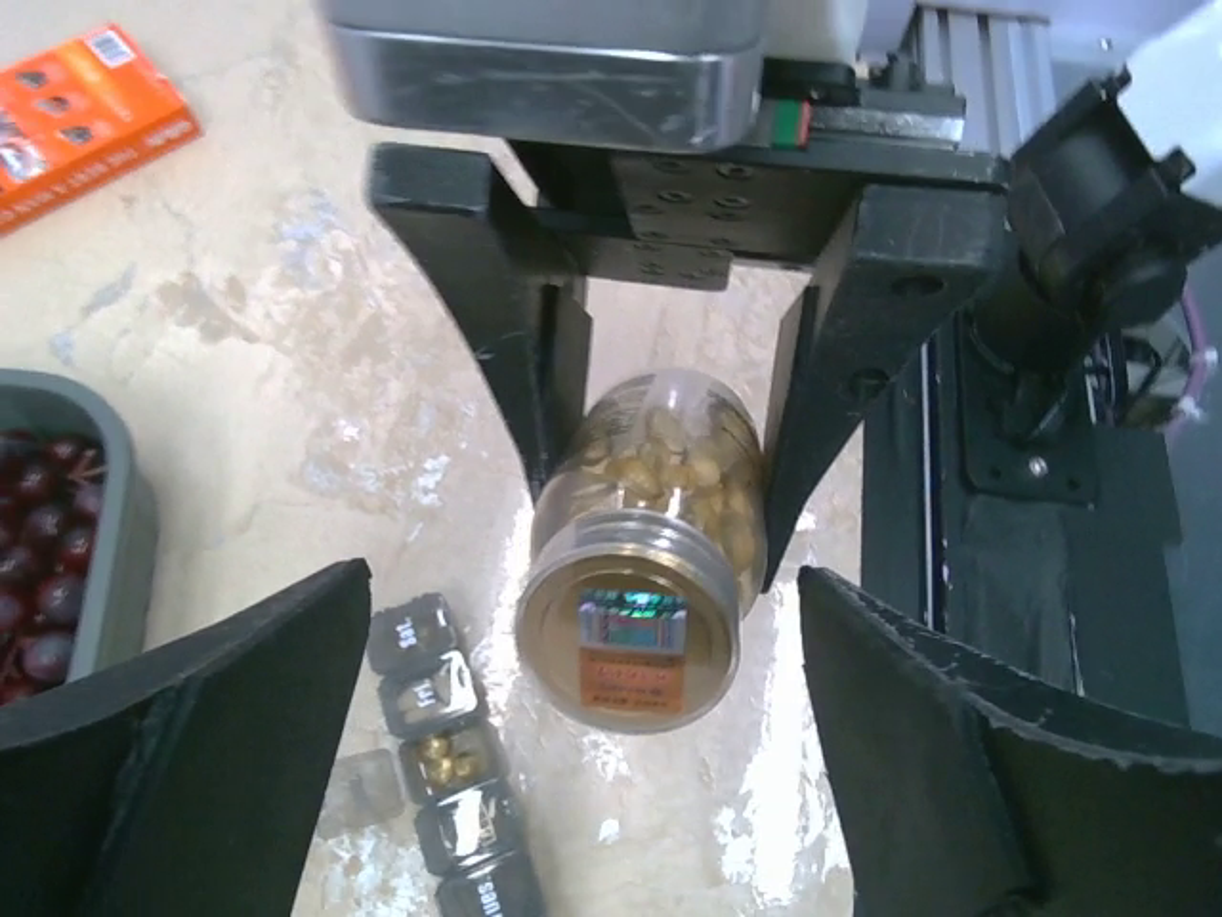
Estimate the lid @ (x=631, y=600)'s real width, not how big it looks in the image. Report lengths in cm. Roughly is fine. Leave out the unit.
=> 4
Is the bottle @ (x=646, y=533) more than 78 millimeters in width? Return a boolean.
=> False
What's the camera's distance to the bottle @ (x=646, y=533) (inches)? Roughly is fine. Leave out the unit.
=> 5
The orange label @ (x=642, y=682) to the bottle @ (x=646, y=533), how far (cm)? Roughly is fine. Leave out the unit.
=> 3
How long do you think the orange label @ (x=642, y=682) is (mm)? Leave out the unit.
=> 18
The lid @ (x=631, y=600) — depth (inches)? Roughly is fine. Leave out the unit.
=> 5
